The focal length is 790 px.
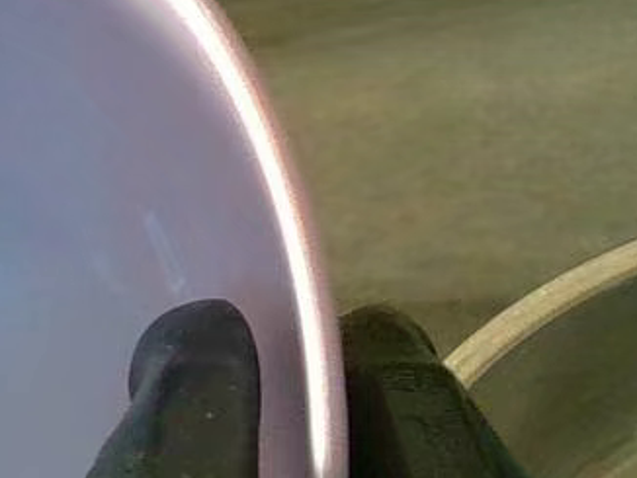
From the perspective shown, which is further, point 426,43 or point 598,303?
point 426,43

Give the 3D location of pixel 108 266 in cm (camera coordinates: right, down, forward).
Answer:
(-3.1, 0.4, 11.5)

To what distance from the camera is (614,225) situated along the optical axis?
0.531 feet

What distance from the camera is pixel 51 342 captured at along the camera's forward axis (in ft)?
0.390

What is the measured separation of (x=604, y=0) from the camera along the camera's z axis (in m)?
0.206

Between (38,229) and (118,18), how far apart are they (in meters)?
0.039

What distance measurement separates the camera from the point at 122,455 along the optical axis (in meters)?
0.064

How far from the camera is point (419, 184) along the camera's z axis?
178 mm

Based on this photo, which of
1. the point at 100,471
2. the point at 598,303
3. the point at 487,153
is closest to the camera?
the point at 100,471

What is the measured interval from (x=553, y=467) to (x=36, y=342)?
8.5 centimetres

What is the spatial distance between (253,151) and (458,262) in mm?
90

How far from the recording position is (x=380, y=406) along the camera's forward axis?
70 mm

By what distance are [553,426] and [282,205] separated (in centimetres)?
7.5

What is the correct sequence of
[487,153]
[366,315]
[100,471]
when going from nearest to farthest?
[100,471], [366,315], [487,153]

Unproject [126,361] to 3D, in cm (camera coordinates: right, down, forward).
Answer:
(-2.9, 1.8, 11.6)

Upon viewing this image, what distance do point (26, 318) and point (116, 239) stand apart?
2.2cm

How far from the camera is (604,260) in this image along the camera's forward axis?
0.135m

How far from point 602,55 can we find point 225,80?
135mm

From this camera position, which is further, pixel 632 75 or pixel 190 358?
pixel 632 75

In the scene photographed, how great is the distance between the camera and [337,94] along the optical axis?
20.3 centimetres

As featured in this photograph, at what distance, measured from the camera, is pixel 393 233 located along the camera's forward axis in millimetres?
171

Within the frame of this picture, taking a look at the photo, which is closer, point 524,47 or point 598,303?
point 598,303

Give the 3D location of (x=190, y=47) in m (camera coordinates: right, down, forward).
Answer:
(-0.014, -0.021, 0.087)
